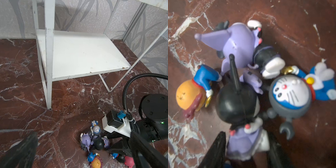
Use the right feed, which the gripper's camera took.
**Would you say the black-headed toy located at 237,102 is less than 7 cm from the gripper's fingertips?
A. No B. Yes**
B

